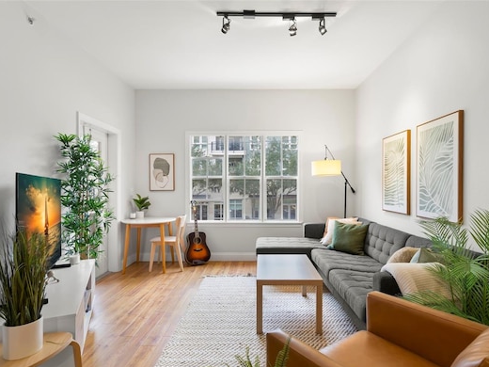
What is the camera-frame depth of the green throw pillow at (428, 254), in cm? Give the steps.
Opposite edges: (410, 259), (443, 260)
Real size across the line of sight ≈ 23.0 cm
Size in pixels = sqrt((443 - 410)^2 + (260 - 259)^2) = 33 px
Focal length ≈ 300 px
Distance from the camera = focal length * real size / size in pixels = 300 * 23.0 / 33 = 209.1 cm
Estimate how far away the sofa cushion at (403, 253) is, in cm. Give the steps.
Opposite edges: (386, 262), (420, 248)
Real size across the line of sight ≈ 28.6 cm
Size in pixels = sqrt((420 - 386)^2 + (262 - 248)^2) = 37 px
Distance from the camera = focal length * real size / size in pixels = 300 * 28.6 / 37 = 231.9 cm
